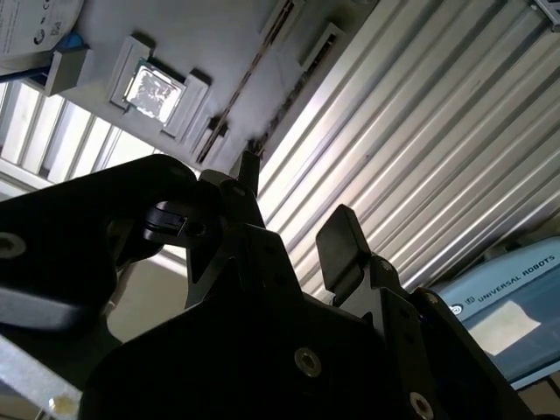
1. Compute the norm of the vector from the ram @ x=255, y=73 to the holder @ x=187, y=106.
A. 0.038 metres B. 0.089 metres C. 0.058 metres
C
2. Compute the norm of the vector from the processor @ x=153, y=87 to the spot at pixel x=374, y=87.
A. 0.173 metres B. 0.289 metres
A
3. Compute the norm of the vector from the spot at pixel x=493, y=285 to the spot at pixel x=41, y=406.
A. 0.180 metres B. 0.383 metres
B
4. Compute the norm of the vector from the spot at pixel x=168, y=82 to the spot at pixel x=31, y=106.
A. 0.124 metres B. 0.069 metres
A
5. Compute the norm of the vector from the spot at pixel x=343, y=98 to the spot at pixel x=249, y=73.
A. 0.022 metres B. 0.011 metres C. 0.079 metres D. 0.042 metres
C
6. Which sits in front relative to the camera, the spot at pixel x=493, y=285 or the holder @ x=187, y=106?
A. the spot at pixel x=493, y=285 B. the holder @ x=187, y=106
B
